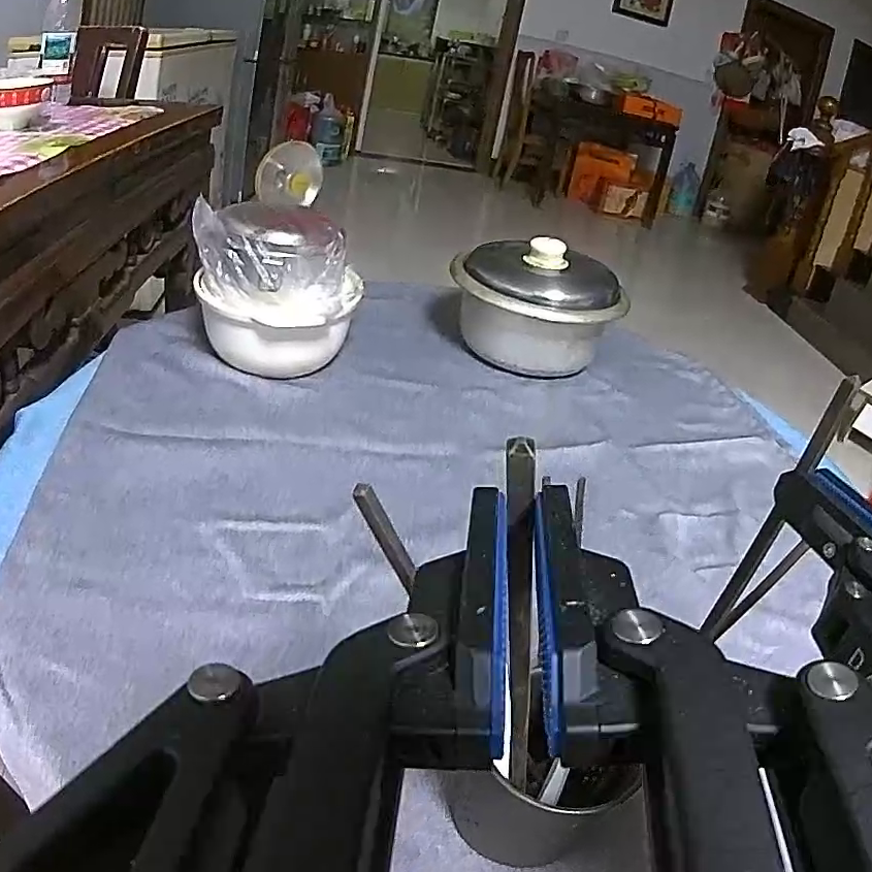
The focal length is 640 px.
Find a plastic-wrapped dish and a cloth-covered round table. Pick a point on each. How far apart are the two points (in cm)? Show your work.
Plastic-wrapped dish: pixel (278, 304), depth: about 57.7 cm
Cloth-covered round table: pixel (262, 459), depth: about 50.9 cm
Difference in the image plane: about 13.6 cm
Depth difference = 57.7 - 50.9 = 6.8 cm
Distance = sqrt(difference in the image plane^2 + depth difference^2) = sqrt(13.6^2 + 6.8^2) = 15.2 cm
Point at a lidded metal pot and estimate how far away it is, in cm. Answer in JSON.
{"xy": [536, 304], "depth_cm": 69.5}
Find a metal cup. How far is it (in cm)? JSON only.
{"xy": [541, 810], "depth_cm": 20.8}
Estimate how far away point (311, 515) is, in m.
0.465
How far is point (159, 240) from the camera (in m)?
0.822
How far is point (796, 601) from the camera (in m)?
0.478
